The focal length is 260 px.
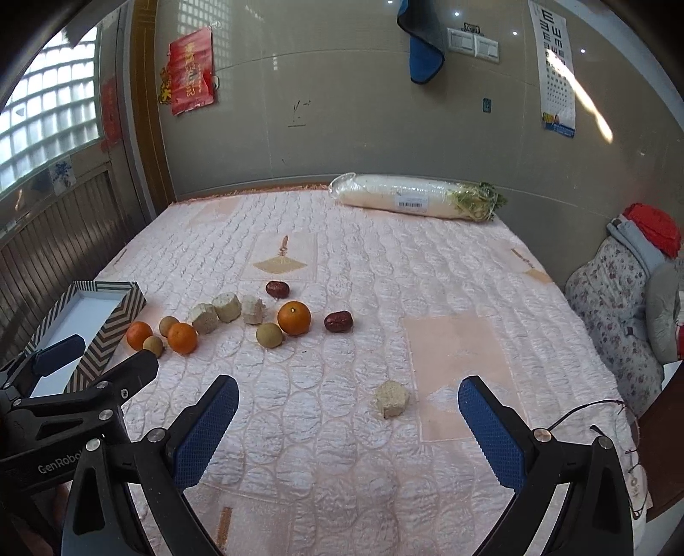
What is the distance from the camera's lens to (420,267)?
34.2 cm

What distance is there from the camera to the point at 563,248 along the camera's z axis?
82.0 cm

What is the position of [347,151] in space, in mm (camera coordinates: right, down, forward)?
(12, -440, 674)

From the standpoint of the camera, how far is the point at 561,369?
0.667 ft

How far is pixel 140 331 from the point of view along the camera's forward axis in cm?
23.0

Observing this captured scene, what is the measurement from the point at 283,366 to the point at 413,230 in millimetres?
316

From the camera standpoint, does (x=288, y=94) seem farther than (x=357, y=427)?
Yes

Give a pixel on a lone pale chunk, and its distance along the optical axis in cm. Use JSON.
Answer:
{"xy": [391, 399], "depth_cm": 19.0}

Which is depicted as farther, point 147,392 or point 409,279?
point 409,279

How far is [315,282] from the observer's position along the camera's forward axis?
12.81 inches

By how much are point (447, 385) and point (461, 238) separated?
290 millimetres

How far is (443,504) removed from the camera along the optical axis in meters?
0.134

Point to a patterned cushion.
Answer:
[611, 300]

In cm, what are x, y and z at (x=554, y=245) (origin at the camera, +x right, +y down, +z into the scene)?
(88.0, -24.1, 81.9)

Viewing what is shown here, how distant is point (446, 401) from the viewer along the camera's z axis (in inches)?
7.82

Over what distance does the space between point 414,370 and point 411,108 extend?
28.18 inches

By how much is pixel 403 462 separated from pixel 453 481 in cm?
4.1

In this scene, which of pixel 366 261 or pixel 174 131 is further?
pixel 174 131

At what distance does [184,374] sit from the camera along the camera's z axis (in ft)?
0.725
